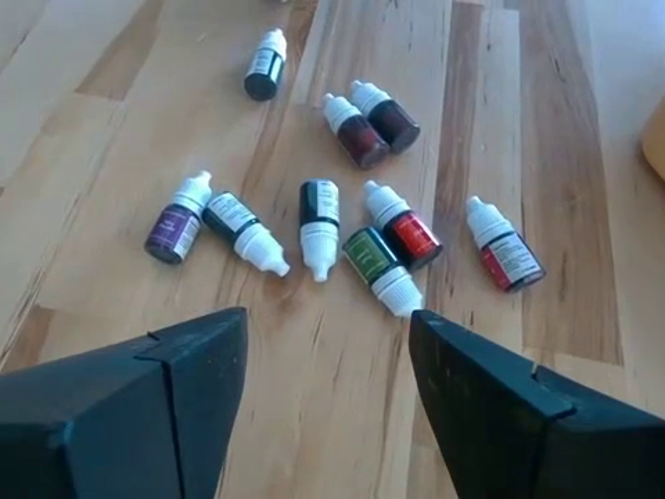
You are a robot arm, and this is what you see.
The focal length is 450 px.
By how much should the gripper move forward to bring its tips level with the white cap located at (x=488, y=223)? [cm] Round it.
10cm

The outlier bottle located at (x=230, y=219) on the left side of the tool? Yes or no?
Yes

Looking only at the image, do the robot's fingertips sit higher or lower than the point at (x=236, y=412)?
Higher

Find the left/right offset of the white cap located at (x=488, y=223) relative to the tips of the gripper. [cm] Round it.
8cm right

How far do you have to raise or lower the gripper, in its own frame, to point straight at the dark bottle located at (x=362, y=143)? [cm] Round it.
3cm up

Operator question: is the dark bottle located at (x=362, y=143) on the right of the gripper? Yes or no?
Yes

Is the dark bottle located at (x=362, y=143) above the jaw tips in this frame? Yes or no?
Yes

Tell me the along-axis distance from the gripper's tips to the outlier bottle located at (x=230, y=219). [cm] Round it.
10cm

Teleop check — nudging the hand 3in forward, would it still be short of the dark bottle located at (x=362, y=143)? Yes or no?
Yes

